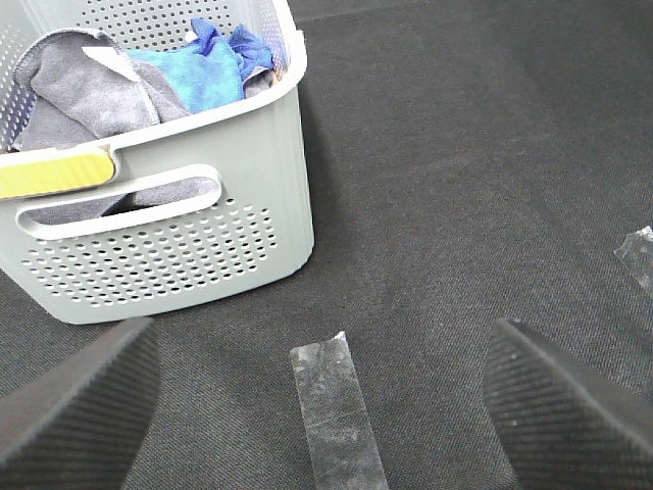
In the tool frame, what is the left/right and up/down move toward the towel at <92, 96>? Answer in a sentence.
To line the gripper up with the towel at <92, 96>, it should move 18.5cm left and 2.1cm up.
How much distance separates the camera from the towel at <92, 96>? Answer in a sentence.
Along the camera's viewing axis, the towel at <92, 96> is 41.4cm out.
